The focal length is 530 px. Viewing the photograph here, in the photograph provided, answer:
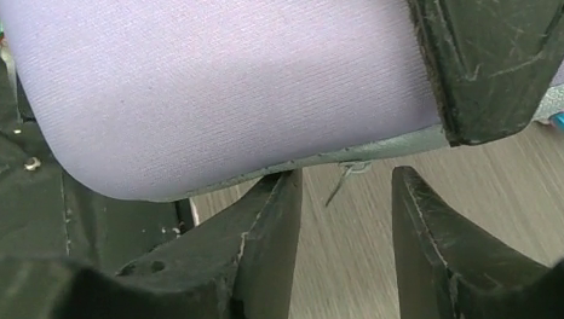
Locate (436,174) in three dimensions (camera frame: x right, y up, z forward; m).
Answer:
(0.116, -0.011, 0.383)

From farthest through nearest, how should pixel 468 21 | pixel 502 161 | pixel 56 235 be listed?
pixel 502 161, pixel 56 235, pixel 468 21

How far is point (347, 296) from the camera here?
0.33 meters

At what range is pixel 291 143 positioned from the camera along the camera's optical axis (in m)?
0.11

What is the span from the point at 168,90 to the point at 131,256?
0.759 ft

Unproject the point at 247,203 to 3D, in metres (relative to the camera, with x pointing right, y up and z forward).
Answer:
(-0.007, -0.009, 0.113)

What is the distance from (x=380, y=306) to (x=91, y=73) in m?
0.27

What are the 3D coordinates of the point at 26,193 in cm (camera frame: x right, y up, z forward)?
(-14.4, -1.9, 32.2)

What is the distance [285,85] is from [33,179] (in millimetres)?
267

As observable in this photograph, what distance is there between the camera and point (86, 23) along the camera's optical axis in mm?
107

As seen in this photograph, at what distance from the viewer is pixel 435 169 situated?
15.12 inches

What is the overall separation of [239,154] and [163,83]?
2.2 cm

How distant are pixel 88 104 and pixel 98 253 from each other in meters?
0.22

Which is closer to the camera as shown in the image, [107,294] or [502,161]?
[107,294]

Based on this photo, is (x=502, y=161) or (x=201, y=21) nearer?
(x=201, y=21)

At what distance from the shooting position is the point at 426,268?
2.98 inches

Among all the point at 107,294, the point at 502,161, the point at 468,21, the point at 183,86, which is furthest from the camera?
the point at 502,161

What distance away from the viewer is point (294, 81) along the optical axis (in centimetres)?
10.2

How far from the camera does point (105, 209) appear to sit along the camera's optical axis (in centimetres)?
32.8

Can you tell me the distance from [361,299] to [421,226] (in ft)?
0.81

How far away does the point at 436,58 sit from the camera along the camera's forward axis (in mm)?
88

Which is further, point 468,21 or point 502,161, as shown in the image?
point 502,161

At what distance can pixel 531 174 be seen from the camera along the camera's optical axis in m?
0.40
